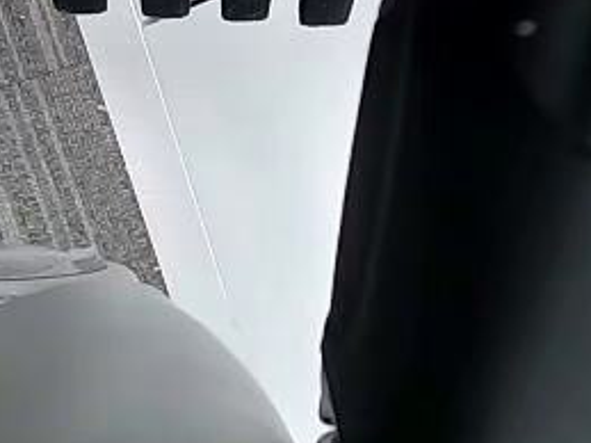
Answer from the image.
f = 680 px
- camera depth of point 459,302: 46 mm
- camera depth of point 256,419: 76 mm
- camera depth of point 183,336: 86 mm
